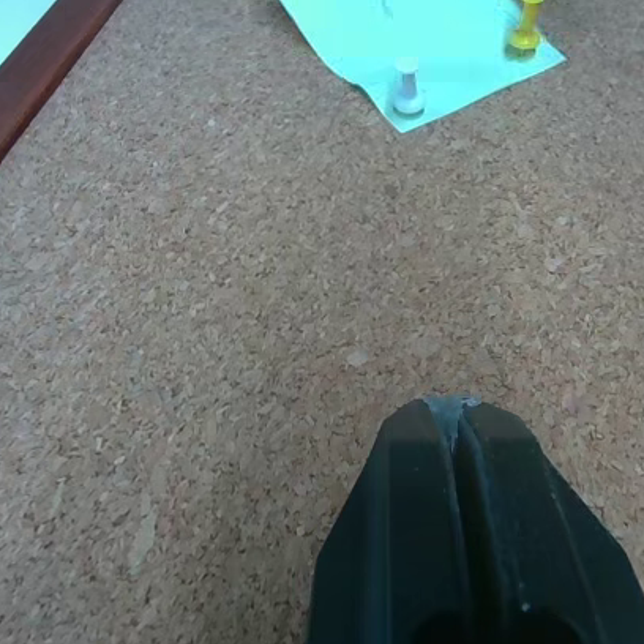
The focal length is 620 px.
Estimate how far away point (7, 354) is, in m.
0.12
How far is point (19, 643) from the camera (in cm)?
9.0
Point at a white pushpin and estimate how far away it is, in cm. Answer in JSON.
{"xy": [409, 100], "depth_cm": 14.8}
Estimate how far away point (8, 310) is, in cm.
12.3
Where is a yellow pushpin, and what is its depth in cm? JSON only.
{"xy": [524, 40], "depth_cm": 15.6}
